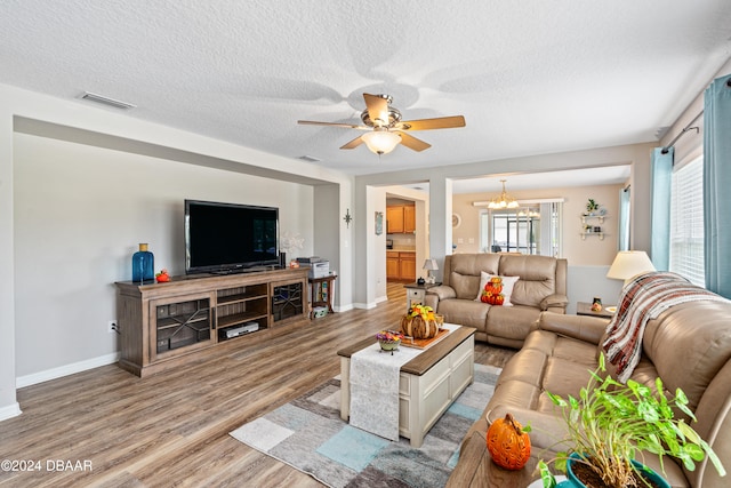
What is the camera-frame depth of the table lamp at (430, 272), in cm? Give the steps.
Edges: (428, 258), (434, 283)
True size across the line of sight ≈ 38.1 cm
Size in the image = √((434 - 428)² + (283 - 258)²) = 26 px
Focal length ≈ 350 px
Distance = focal length · true size / size in the image = 350 · 38.1 / 26 = 512.9 cm
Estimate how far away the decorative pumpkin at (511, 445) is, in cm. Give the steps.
Edges: (508, 413), (508, 470)
True size across the line of sight ≈ 18.3 cm
Size in the image = 470 - 413 = 57 px
Distance = focal length · true size / size in the image = 350 · 18.3 / 57 = 112.4 cm
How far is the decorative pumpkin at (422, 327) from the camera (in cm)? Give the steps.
Edges: (401, 327), (439, 328)
True size across the line of sight ≈ 28.2 cm
Size in the image = √((439 - 401)² + (328 - 327)²) = 38 px
Distance = focal length · true size / size in the image = 350 · 28.2 / 38 = 259.7 cm
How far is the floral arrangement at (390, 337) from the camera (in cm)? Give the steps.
Edges: (376, 334), (401, 338)
True size across the line of sight ≈ 17.6 cm
Size in the image = √((401 - 376)² + (338 - 334)²) = 25 px
Distance = focal length · true size / size in the image = 350 · 17.6 / 25 = 246.4 cm
